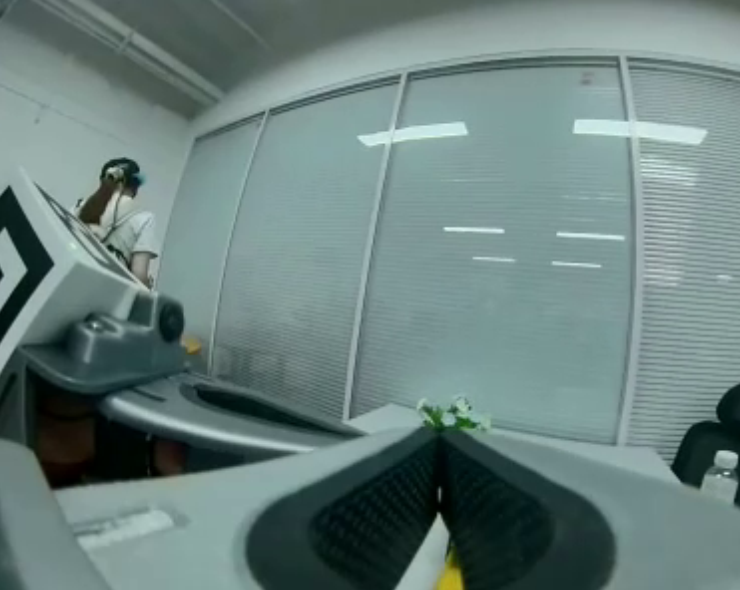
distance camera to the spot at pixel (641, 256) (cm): 79
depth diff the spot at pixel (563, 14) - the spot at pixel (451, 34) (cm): -34
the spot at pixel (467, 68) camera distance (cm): 127
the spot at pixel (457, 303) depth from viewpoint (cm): 117
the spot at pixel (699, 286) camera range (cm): 67
